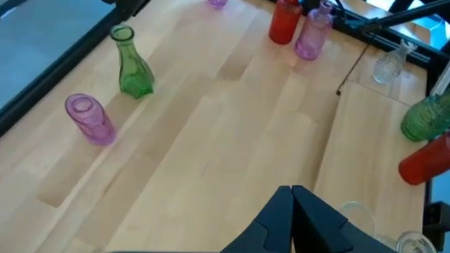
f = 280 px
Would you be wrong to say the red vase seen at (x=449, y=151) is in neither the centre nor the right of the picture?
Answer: Yes.
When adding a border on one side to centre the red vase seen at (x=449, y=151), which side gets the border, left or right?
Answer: Right.
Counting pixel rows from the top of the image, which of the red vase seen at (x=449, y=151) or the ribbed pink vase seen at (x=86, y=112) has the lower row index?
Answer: The ribbed pink vase.
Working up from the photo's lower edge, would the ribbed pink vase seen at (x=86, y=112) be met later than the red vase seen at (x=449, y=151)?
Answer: Yes.
